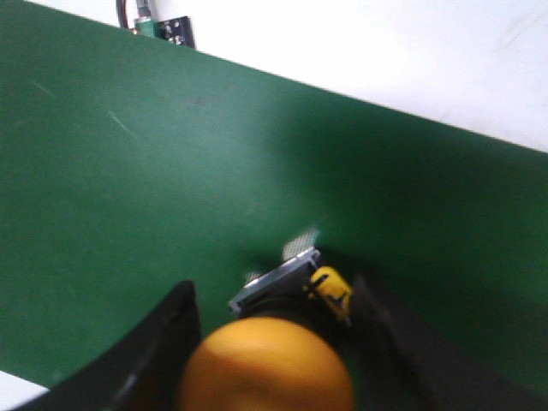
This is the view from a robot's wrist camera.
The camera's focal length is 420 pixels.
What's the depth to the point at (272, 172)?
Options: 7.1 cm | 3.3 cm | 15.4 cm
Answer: 15.4 cm
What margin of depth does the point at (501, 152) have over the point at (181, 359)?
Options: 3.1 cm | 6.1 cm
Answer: 6.1 cm
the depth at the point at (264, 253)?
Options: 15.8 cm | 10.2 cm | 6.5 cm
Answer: 15.8 cm
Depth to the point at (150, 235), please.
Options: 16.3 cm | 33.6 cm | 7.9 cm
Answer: 16.3 cm
